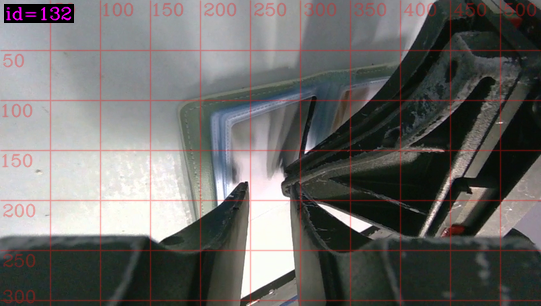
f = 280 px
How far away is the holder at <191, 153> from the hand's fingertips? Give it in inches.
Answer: 1.8
